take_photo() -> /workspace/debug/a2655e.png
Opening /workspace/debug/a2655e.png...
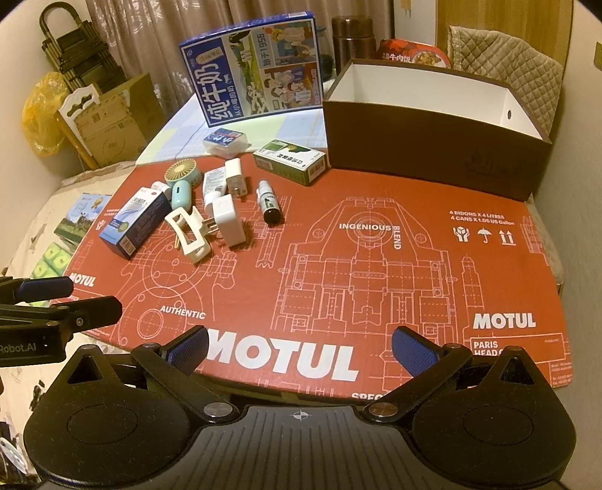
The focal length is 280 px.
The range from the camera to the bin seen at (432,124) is thirty-one centimetres.
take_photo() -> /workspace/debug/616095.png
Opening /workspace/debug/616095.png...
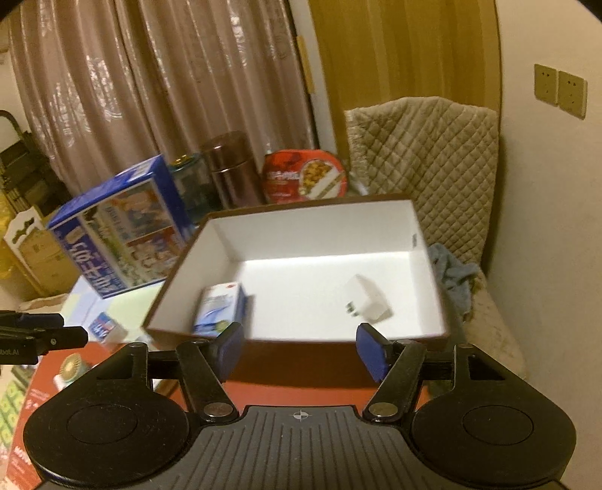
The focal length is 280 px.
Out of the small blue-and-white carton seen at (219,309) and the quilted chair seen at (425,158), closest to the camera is the small blue-and-white carton.
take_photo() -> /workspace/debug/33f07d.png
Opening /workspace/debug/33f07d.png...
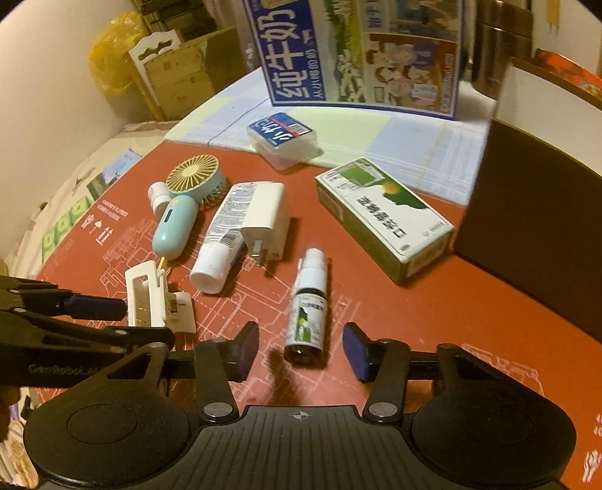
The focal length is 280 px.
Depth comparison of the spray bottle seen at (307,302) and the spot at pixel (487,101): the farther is the spot at pixel (487,101).
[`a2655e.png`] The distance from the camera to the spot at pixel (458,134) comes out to thirty-one centimetres.
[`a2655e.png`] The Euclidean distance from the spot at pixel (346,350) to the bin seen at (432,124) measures thirty centimetres.
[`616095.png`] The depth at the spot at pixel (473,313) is sixty-eight centimetres.
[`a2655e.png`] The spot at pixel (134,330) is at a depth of thirty-one centimetres.
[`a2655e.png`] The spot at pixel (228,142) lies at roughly forty-eight centimetres from the camera.
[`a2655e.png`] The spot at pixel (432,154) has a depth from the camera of thirty-five centimetres.
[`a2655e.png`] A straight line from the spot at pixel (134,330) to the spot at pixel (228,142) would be thirty-six centimetres long.
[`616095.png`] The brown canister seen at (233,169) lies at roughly fifty-seven centimetres from the camera.
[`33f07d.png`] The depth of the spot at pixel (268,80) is thirty-six centimetres.
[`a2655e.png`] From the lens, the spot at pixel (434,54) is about fifty-one centimetres away.
